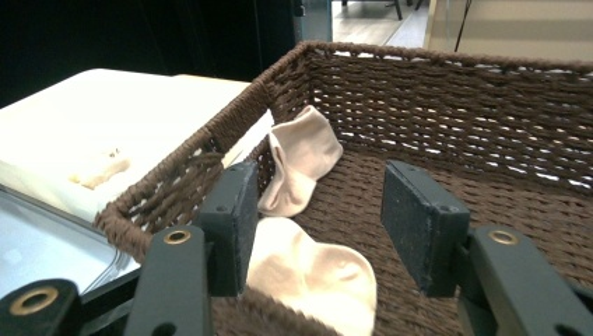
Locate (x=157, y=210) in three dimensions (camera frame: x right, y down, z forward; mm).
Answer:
(-83, 25, 183)

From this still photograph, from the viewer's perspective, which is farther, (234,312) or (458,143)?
(458,143)

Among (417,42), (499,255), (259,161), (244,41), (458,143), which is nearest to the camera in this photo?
(499,255)

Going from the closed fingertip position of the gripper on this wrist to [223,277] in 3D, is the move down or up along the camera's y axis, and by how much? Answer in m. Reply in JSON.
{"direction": "down", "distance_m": 0.020}

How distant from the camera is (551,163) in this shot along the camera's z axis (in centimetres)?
27.7

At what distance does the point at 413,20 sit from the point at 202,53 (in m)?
2.148

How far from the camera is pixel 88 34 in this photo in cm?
108.4

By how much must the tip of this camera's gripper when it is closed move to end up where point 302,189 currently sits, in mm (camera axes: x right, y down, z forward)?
(-1, 12, 182)

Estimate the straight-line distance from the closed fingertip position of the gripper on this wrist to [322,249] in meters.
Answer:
0.132

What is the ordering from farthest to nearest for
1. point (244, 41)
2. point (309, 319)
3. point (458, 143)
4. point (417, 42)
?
1. point (417, 42)
2. point (244, 41)
3. point (458, 143)
4. point (309, 319)

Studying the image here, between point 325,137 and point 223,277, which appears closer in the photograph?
point 223,277

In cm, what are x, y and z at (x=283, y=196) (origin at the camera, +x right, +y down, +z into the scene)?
(-1.1, 2.7, 29.2)

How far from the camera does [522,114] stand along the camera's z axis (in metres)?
0.264

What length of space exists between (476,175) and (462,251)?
0.894 ft

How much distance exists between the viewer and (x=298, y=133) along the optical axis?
291mm

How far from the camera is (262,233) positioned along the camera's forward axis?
0.794 ft

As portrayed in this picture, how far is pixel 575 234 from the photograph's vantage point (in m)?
0.244

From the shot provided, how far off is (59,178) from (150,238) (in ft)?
0.580

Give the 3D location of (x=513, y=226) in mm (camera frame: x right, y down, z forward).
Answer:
(187, 49, 257)

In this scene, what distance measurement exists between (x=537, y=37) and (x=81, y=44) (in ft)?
5.541

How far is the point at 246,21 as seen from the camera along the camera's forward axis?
1347mm

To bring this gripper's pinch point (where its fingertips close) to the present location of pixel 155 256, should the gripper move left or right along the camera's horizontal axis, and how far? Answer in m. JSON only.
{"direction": "left", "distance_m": 0.038}

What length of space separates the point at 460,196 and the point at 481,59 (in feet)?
0.404

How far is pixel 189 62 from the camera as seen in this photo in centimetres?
154.1

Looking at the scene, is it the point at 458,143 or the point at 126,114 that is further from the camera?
the point at 126,114

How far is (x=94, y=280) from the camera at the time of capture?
0.862 ft

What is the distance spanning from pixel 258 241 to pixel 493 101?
23.8 centimetres
